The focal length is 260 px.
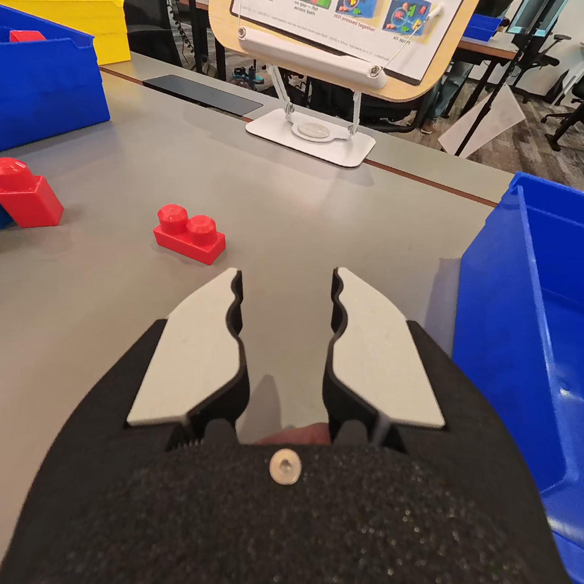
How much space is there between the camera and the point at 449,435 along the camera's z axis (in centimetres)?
5.9

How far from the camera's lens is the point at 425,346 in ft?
0.269

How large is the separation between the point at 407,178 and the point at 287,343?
0.385m

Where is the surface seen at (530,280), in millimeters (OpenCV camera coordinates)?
(141, -7, 155)

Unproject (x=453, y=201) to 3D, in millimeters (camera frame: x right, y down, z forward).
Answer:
(258, -146, 414)

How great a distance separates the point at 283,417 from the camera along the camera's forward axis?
182 mm

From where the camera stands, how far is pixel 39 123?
34.1 centimetres

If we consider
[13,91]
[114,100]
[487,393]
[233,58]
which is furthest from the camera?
[233,58]

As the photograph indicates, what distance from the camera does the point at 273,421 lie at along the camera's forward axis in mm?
180

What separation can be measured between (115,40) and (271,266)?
73.7 centimetres

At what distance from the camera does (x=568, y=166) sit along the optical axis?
2734 mm

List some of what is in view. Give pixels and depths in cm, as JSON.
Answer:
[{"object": "white stand", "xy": [313, 132], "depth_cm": 47.9}, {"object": "yellow bin", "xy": [92, 23], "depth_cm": 52.1}, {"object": "red one-stud block", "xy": [24, 197], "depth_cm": 23.0}, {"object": "blue bin", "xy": [525, 347], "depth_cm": 13.6}, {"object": "two-stud block", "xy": [189, 236], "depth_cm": 24.5}]

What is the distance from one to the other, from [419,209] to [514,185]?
0.439 feet

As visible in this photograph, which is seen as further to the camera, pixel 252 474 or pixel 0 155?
pixel 0 155

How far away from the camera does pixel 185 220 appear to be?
0.809 ft

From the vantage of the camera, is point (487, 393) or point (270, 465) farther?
point (487, 393)

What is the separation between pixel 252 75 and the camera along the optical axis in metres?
2.712

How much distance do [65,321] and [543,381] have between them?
0.304 metres
